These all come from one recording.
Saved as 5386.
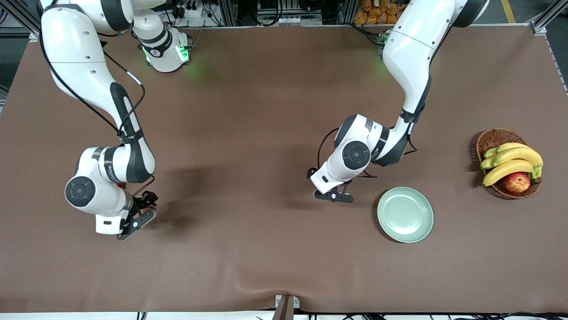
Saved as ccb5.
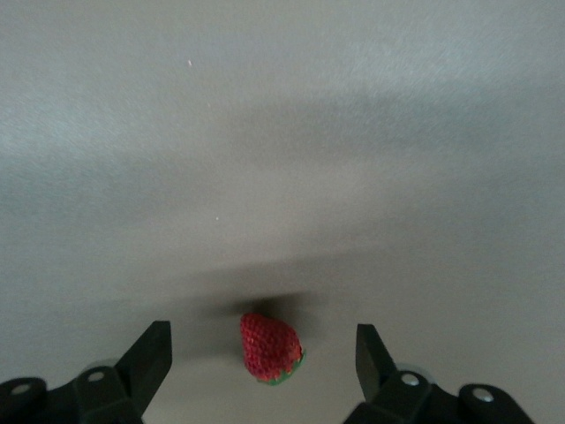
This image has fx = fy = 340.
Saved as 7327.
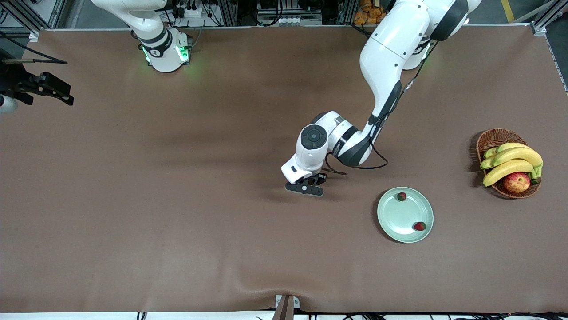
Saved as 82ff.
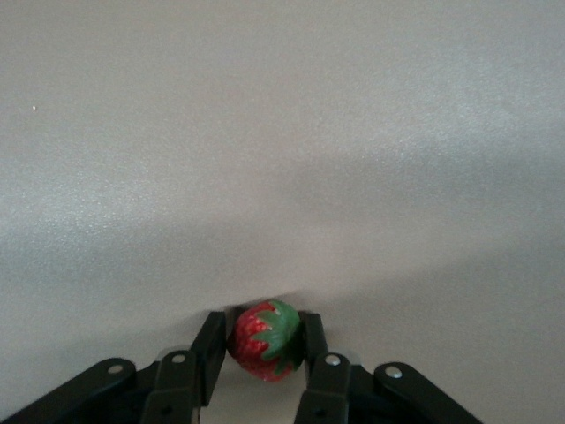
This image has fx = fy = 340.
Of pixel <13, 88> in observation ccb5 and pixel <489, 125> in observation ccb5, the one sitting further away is pixel <489, 125> in observation ccb5.
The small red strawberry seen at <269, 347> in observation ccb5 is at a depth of 171 mm.
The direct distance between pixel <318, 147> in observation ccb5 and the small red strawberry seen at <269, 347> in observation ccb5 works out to 103 mm.
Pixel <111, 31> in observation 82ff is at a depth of 149 mm.
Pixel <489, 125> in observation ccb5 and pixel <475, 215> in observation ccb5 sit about 48 mm from each other.
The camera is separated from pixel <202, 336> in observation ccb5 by 187 mm.
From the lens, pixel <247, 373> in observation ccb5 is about 196 mm away.
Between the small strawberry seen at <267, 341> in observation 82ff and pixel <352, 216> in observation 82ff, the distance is 65 mm.
